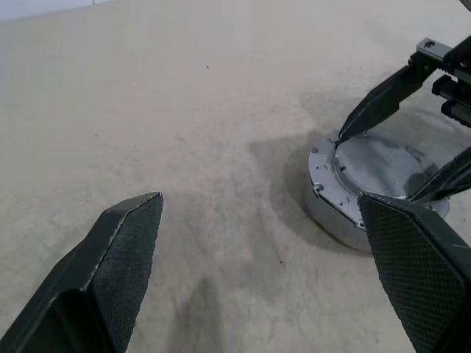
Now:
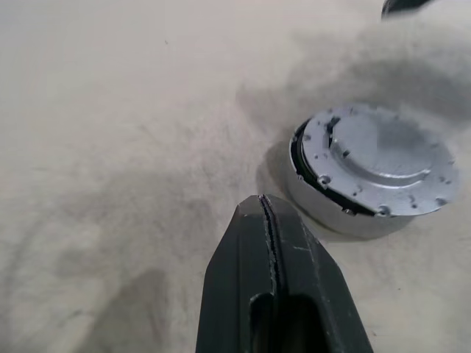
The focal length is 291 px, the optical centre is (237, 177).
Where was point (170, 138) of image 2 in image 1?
[203, 149]
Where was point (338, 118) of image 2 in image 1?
moved
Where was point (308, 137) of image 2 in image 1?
moved
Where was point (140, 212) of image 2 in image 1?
[172, 210]
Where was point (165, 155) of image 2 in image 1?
[198, 163]
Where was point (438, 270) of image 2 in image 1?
hidden
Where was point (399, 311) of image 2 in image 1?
hidden
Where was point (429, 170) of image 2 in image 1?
moved
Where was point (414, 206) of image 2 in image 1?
moved
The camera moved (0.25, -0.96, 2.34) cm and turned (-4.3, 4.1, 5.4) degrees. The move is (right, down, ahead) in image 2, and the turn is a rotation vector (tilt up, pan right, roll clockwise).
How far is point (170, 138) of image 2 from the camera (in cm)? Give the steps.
In image 1: (203, 149)
Lens distortion: small
Corrected for the turn = (203, 149) rotated by (4.3, -4.1, -5.4) degrees = (178, 131)
Shift in x = 178 − 170 = 8 px, too small to triangulate
Estimated depth ≈ 24.6 cm
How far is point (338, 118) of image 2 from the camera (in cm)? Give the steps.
In image 1: it moved, so can't triangulate
Estimated depth ≈ 19.8 cm
